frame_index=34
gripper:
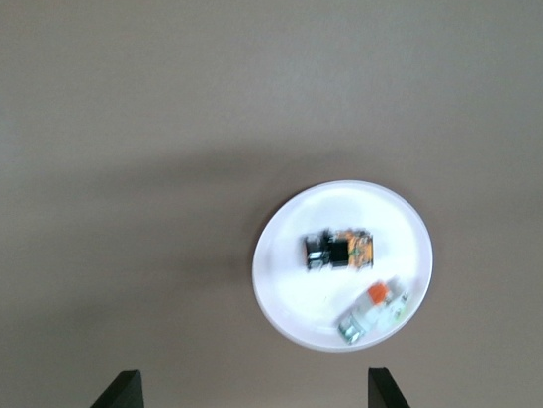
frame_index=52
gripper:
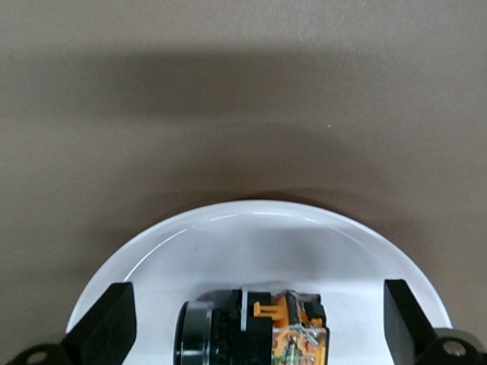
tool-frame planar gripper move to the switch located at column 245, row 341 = left: 7 mm; down: 33 mm
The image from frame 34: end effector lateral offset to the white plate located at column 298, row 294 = right: 33 mm
